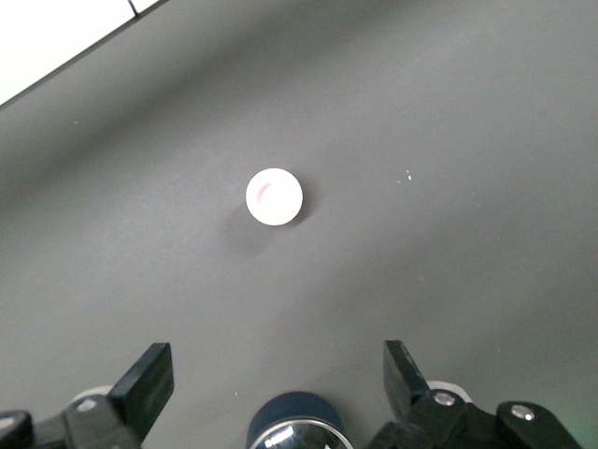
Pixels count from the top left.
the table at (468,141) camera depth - 59 cm.
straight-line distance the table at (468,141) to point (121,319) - 62 cm.
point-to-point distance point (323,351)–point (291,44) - 49 cm.
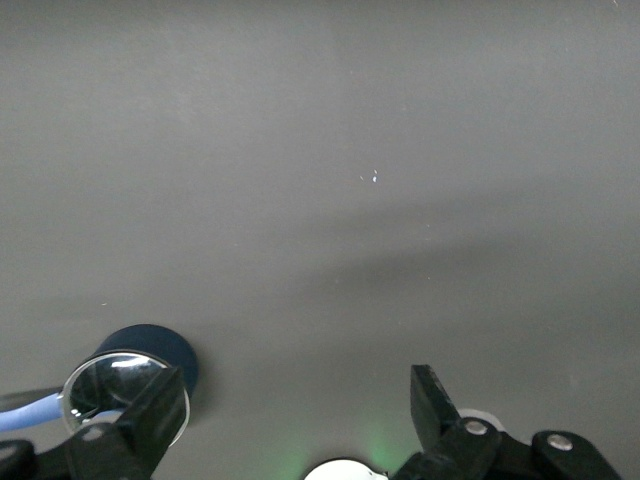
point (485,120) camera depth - 55 cm.
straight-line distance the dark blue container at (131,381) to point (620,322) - 81 cm.
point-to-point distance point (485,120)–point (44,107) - 60 cm.
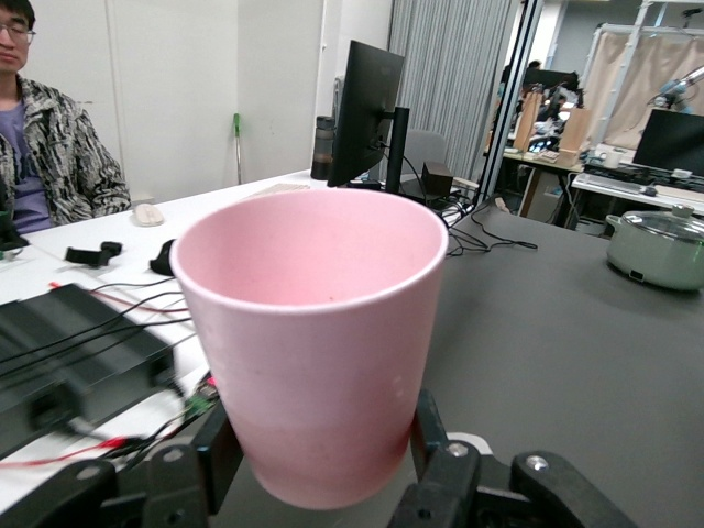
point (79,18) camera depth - 177 cm.
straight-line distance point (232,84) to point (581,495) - 286 cm.
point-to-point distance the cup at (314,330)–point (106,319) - 60 cm.
